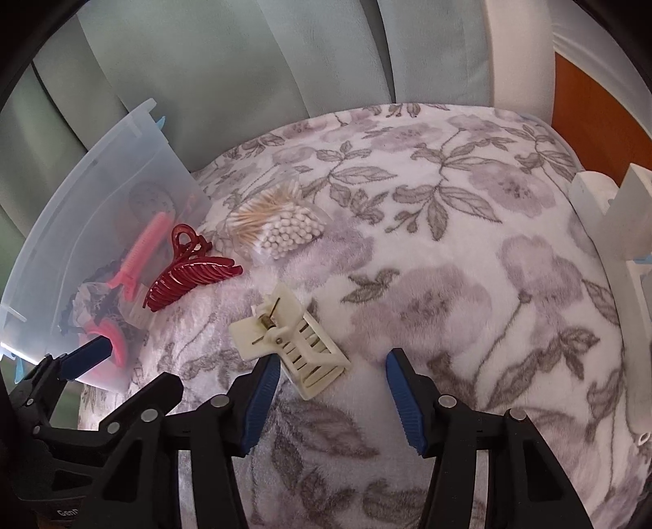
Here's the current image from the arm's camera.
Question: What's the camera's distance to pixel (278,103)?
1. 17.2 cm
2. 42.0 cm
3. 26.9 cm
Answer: 3.

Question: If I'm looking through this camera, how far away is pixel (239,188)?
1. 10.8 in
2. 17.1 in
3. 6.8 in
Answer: 1.

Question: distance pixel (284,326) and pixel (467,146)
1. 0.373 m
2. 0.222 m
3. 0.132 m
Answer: 2.

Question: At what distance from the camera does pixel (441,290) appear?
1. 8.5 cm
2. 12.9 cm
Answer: 2.

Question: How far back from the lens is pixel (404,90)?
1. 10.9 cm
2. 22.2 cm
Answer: 2.

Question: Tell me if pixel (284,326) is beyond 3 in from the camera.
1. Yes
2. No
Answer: 1.

